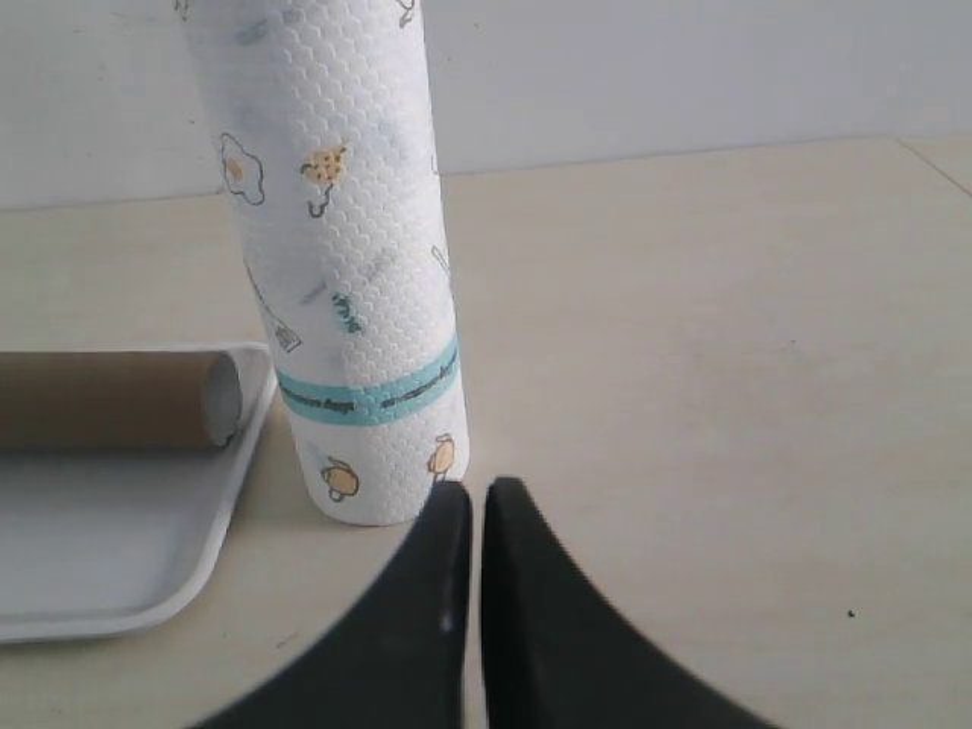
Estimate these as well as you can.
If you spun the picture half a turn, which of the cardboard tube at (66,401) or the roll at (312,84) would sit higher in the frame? The cardboard tube.
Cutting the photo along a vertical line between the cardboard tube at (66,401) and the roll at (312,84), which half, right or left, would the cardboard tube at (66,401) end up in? Left.
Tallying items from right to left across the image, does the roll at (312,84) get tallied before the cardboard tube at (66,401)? Yes.
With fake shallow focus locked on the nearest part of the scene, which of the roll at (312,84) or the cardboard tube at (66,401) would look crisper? The roll.
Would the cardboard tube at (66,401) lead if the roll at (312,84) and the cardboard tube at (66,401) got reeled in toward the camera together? No.
